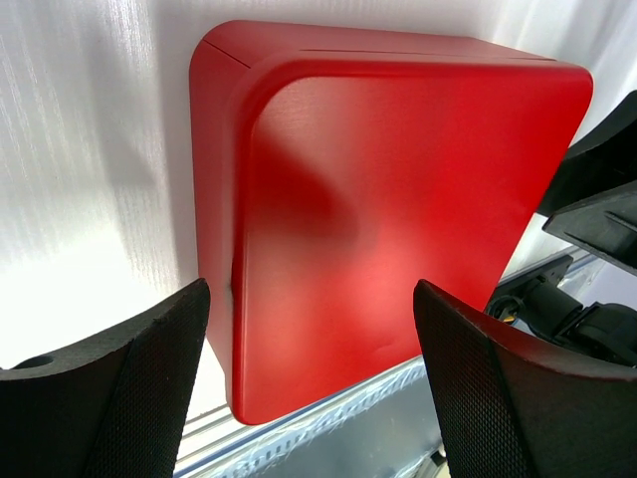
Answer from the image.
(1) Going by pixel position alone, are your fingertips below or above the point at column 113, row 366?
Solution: Above.
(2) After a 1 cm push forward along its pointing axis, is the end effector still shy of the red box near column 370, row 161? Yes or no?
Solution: Yes.
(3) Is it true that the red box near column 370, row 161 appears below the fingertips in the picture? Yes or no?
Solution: No.
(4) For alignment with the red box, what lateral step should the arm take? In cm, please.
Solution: 2.2 cm to the right.
